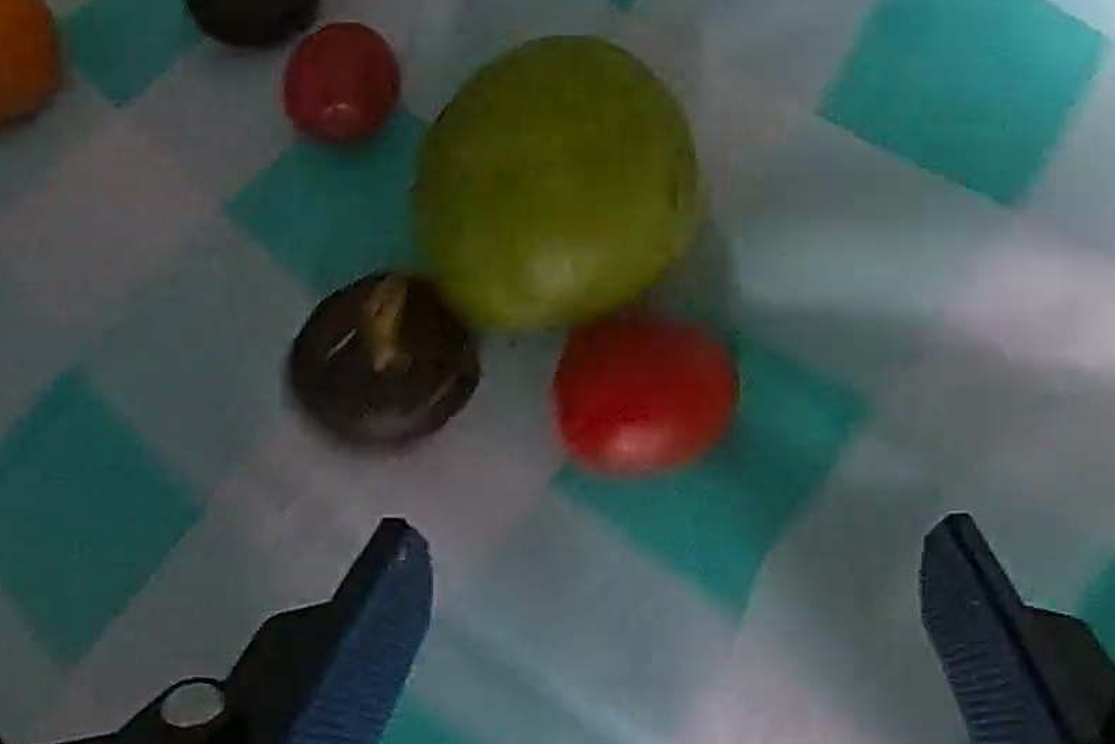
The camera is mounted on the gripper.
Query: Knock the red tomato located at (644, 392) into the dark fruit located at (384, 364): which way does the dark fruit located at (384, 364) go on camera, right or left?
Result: Left
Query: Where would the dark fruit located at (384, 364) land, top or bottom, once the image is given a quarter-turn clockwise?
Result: Top
